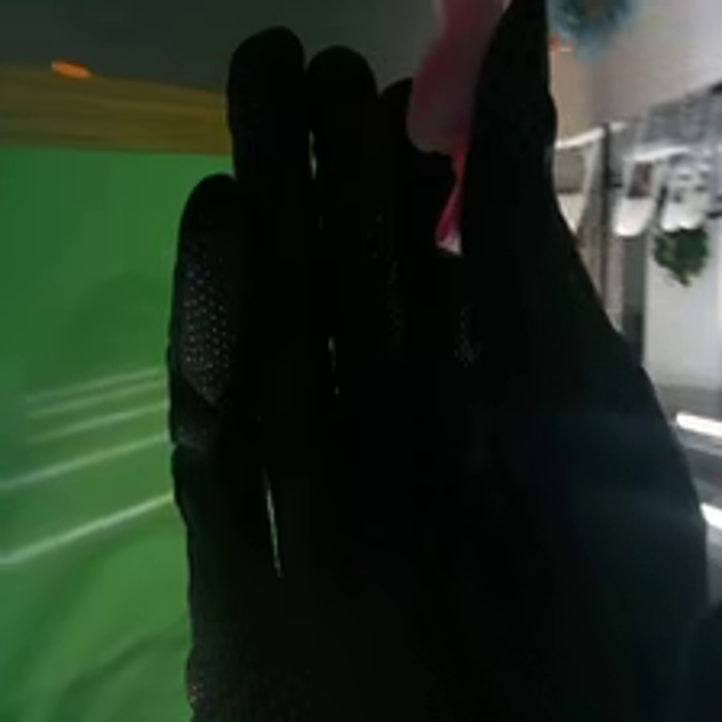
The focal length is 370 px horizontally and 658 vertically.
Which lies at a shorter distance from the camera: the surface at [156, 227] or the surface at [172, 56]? the surface at [172, 56]
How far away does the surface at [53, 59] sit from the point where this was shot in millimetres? approx. 210 millimetres
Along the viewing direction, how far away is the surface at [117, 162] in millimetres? approx. 353 millimetres
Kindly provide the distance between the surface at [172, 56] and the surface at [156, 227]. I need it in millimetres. approx. 187 millimetres
